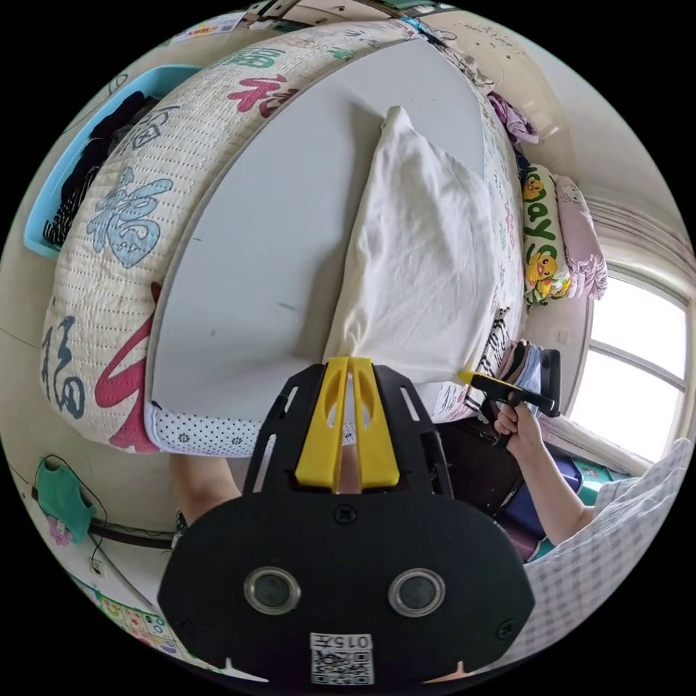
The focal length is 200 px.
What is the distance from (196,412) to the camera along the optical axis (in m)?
0.14

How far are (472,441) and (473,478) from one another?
0.23 metres

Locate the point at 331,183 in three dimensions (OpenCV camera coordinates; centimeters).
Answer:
(-1.9, -17.4, 16.1)

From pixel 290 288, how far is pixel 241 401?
0.11m

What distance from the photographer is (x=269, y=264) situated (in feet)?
0.50

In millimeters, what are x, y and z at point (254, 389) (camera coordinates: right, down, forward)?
(-85, 30, 169)

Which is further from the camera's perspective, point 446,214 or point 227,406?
point 446,214

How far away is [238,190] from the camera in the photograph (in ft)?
0.39

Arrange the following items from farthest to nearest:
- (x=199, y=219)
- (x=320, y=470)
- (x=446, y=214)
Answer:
(x=446, y=214), (x=199, y=219), (x=320, y=470)

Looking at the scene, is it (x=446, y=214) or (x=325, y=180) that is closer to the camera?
(x=325, y=180)

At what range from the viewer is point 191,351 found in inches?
5.11

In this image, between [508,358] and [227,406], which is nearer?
[227,406]

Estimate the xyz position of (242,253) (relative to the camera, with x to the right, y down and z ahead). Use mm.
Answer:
(-86, -81, 137)

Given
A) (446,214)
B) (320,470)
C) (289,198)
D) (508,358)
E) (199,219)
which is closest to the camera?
(320,470)

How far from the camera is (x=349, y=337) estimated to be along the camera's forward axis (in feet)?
0.63

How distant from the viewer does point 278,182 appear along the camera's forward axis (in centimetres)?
13.3

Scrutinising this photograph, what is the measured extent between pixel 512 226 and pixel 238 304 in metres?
1.11

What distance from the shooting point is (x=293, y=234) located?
0.16 m

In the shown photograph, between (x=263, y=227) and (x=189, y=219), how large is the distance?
0.06 m

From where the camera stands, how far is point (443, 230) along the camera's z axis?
227 millimetres

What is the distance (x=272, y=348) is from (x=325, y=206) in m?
0.15

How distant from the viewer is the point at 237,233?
129 mm

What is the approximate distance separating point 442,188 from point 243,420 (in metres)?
0.36
